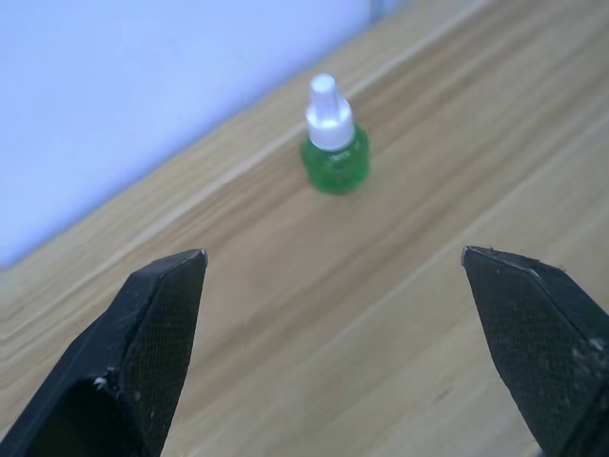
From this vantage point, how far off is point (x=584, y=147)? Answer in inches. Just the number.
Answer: 9.9
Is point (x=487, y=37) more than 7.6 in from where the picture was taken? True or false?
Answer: True
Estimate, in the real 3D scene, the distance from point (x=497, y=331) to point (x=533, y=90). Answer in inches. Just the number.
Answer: 10.5
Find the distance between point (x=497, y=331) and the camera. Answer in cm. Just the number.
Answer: 8.5
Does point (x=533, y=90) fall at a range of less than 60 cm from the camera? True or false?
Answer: True
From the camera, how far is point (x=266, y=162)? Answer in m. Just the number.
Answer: 0.285
